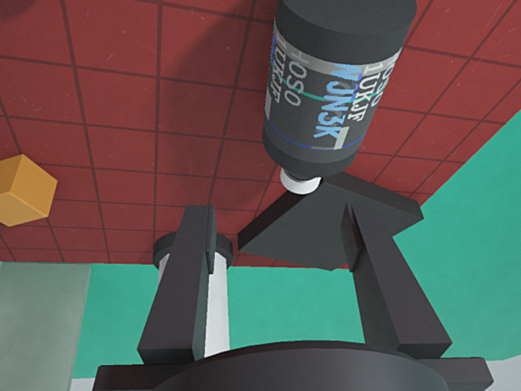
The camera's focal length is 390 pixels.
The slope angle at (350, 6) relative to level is 90 deg.
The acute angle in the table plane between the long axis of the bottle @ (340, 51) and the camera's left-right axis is 86 deg.
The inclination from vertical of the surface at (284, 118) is 40 deg.
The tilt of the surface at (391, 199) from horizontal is 90 deg.
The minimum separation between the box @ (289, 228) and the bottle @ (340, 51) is 2.4 cm.
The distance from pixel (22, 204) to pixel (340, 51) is 25.3 cm.
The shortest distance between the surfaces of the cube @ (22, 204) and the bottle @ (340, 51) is 18.3 cm.
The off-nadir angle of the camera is 56 deg.
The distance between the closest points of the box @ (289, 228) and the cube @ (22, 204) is 18.4 cm.
